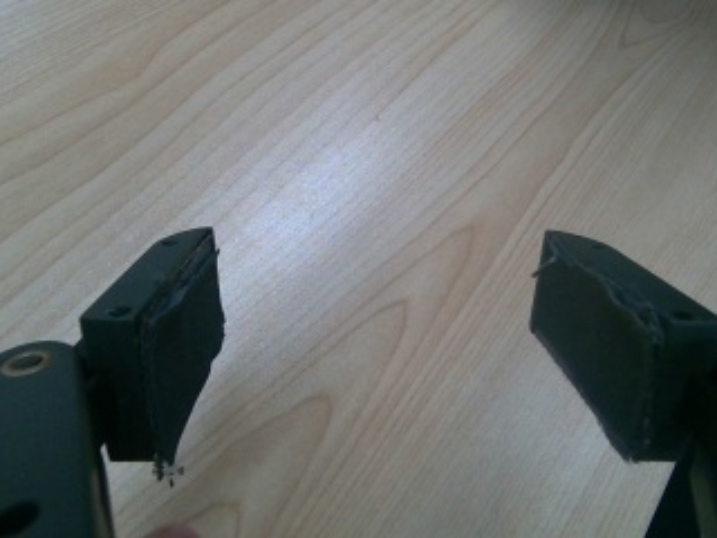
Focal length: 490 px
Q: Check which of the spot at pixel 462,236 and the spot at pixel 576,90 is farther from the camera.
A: the spot at pixel 576,90
